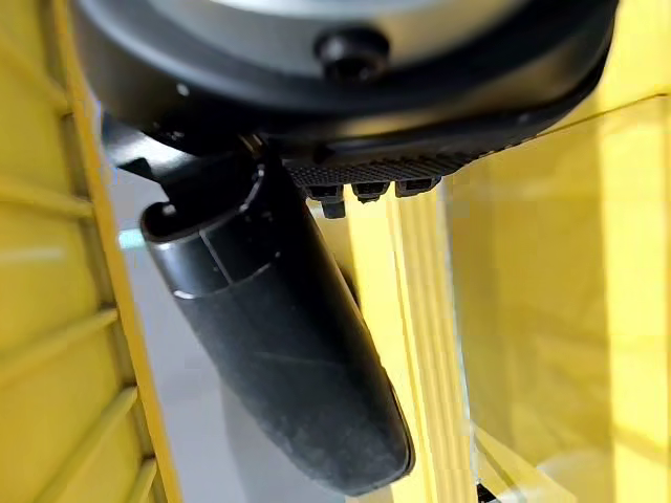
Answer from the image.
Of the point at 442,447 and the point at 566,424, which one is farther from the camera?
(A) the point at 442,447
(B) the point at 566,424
B
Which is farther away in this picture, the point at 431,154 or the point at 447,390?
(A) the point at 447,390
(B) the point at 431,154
A
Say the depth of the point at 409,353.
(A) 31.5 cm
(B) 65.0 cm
A
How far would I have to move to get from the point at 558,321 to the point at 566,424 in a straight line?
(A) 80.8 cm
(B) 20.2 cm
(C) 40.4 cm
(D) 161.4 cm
B
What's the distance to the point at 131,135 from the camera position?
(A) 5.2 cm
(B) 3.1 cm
A
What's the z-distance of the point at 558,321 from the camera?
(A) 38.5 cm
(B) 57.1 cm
B
